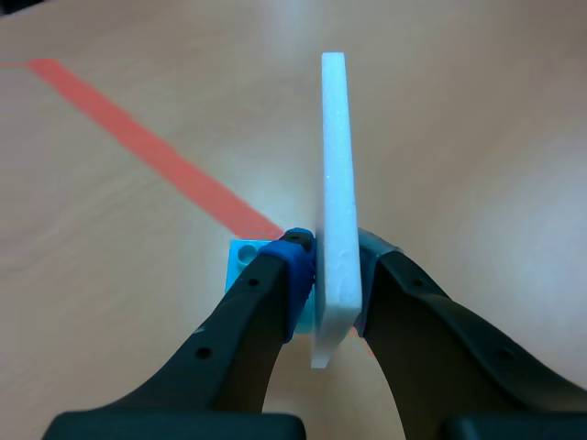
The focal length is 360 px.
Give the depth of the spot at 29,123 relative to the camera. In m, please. 0.259 meters
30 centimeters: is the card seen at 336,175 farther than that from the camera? no
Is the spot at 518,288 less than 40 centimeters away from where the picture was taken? yes
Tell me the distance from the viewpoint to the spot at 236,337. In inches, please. 3.3 inches
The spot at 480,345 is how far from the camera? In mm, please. 79 millimeters
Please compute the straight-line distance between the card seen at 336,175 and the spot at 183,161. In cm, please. 15.3 centimeters
